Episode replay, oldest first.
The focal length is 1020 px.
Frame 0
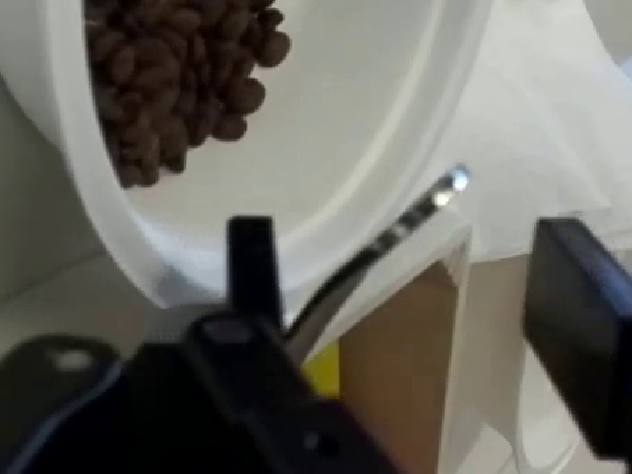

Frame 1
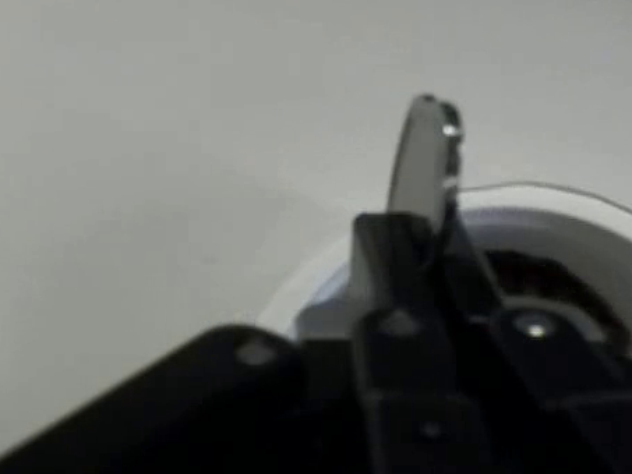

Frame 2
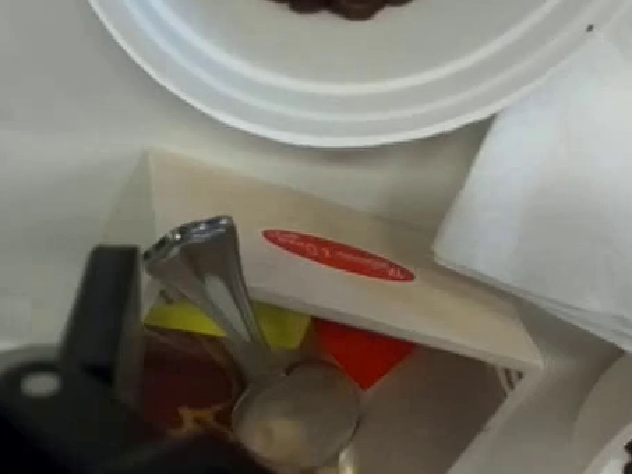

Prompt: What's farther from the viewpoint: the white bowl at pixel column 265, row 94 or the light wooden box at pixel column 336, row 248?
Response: The light wooden box is further away.

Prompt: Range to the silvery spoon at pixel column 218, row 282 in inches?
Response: I'd say 11.1 in.

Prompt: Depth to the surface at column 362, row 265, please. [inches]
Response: 12.8 in from the camera.

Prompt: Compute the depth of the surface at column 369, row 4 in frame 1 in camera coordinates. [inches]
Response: Looks like 12.9 in.

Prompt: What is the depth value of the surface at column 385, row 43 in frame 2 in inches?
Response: The camera is 11.3 in from the surface at column 385, row 43 in frame 2.

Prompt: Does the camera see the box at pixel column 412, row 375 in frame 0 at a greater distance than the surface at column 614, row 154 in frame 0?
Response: no

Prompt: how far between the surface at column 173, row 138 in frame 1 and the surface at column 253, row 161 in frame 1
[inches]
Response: Estimated: 1.0 in.

